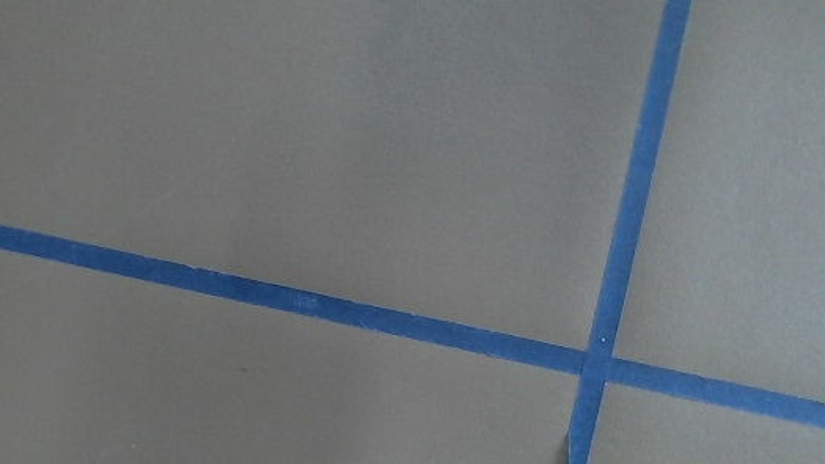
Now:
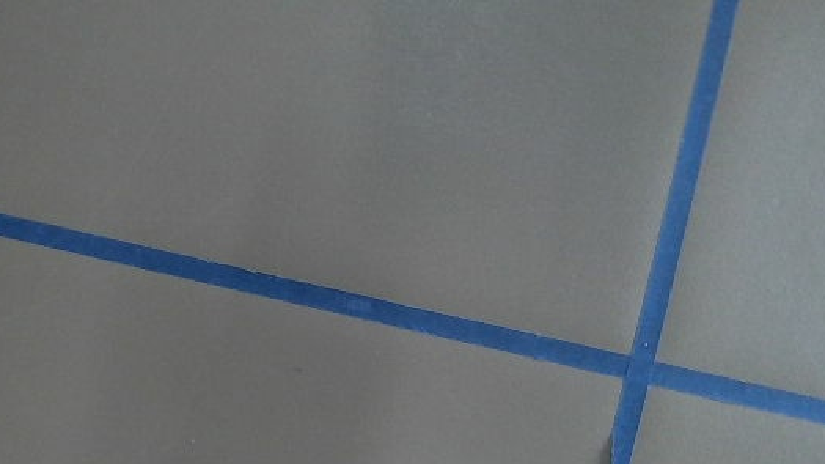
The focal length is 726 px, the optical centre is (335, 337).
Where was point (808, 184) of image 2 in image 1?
[769, 171]
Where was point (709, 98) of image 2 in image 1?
[666, 82]
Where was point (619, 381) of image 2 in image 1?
[576, 378]
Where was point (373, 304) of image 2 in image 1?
[320, 300]
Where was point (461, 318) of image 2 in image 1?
[412, 314]
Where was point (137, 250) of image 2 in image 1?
[73, 247]
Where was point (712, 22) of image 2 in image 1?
[669, 3]
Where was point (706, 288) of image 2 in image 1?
[664, 280]
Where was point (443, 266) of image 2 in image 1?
[393, 260]
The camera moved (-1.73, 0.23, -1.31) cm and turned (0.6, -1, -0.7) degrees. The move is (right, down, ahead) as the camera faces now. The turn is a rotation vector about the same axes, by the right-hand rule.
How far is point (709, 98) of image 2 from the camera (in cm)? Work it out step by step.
In image 1: (666, 82)
Lens distortion: small
Corrected for the turn = (666, 82) rotated by (-0.6, 1, 0.7) degrees = (683, 93)
Shift in x = 683 - 709 = -26 px
Pixels from centre = 683 - 335 = 348 px
Depth = (focal length * move right - pixels from centre * move ahead) / shift = (726 * (-1.73) - 348 * (-1.31)) / (-26) = (-1255.98 - (-455.88)) / (-26) = -800.1 / (-26) = 30.8 cm
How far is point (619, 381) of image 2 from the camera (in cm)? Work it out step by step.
In image 1: (576, 378)
Lens distortion: small
Corrected for the turn = (576, 378) rotated by (-0.6, 1, 0.7) degrees = (590, 389)
Shift in x = 590 - 619 = -29 px
Pixels from centre = 590 - 335 = 255 px
Depth = (focal length * move right - pixels from centre * move ahead) / shift = (726 * (-1.73) - 255 * (-1.31)) / (-29) = (-1255.98 - (-334.05)) / (-29) = -921.93 / (-29) = 31.8 cm
